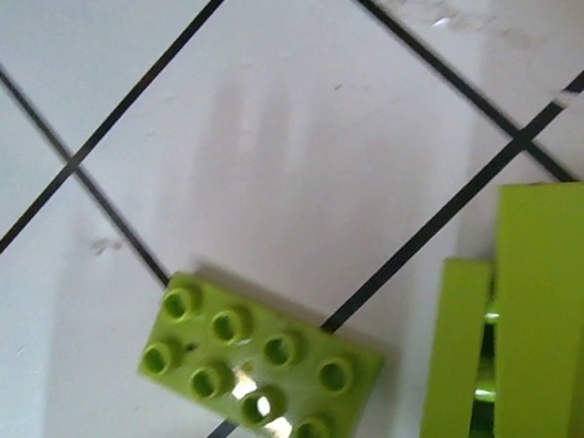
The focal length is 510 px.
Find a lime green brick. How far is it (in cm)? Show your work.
Position in the image: (288, 380)
Endpoints: (235, 421), (279, 314)
Size in the image = sqrt((279 - 235)^2 + (421 - 314)^2) = 116 px
True size ≈ 3.1 cm
Distance from the camera = focal length * true size / size in the image = 510 * 3.1 / 116 = 13.6 cm
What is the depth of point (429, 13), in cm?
14.0
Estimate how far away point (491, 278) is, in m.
0.11
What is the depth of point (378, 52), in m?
0.14
